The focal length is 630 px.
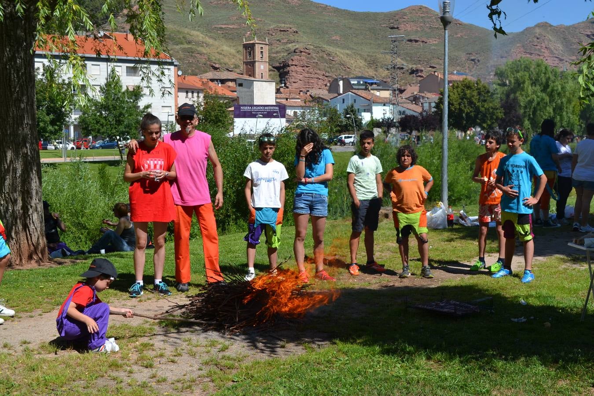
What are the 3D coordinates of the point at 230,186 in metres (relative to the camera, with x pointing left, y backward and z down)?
(1.62, -15.21, -0.28)

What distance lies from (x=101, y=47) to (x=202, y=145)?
589 cm

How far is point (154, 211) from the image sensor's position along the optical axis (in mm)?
7043

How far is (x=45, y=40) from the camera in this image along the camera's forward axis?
905cm

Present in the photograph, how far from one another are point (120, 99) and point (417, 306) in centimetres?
4833

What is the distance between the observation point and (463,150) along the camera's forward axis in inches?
885

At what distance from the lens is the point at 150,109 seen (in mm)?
79812

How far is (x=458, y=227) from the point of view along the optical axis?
12938mm

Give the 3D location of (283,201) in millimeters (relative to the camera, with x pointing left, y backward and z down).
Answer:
(175, -7906, 42)

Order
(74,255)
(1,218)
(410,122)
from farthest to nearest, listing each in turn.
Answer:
(410,122)
(74,255)
(1,218)

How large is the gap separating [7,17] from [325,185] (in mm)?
5212

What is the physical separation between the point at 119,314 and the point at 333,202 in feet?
36.5

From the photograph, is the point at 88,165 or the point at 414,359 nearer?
the point at 414,359

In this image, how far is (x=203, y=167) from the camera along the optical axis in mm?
7473

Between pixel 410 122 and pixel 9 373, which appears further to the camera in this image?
pixel 410 122

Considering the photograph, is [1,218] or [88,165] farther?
[88,165]

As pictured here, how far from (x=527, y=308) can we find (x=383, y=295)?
63.1 inches

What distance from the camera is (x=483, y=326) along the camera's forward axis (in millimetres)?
5961

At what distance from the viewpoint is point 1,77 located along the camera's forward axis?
29.9 feet

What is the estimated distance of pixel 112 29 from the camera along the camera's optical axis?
34.0 ft

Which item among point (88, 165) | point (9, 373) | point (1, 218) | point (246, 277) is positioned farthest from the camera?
point (88, 165)

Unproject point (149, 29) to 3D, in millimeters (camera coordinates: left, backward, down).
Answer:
(2156, -9164, -2464)

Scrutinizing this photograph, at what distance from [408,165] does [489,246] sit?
2.97 metres
